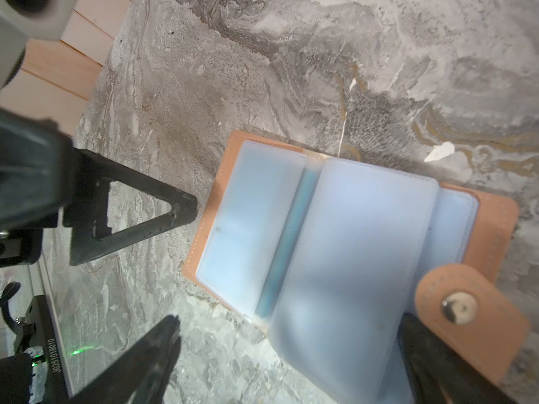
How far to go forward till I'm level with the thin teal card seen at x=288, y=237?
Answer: I'd say 40 mm.
